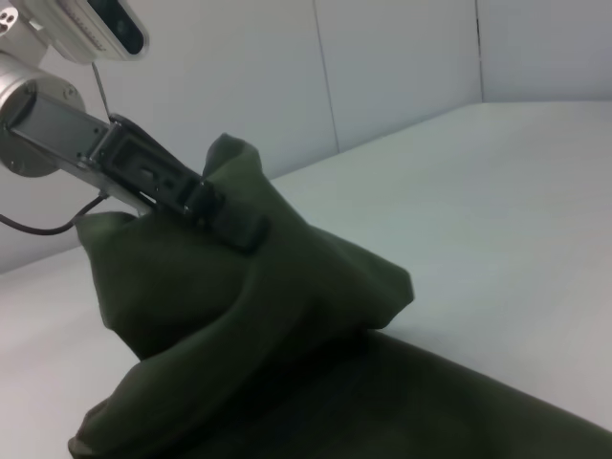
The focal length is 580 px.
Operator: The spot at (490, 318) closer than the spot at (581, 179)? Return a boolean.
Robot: True
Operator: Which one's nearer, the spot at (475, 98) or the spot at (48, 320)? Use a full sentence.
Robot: Of the spot at (48, 320) and the spot at (475, 98), the one nearer the lens is the spot at (48, 320).
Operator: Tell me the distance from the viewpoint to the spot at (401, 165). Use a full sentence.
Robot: From the lens, the spot at (401, 165) is about 34.4 inches away.
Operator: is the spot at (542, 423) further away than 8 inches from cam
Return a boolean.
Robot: True
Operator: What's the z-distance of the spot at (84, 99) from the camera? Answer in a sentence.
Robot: The distance from the camera to the spot at (84, 99) comes out to 30.5 inches.
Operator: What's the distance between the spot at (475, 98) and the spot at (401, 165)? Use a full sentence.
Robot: Measured in 3D, the distance from the spot at (475, 98) to the spot at (401, 165) is 16.9 inches.
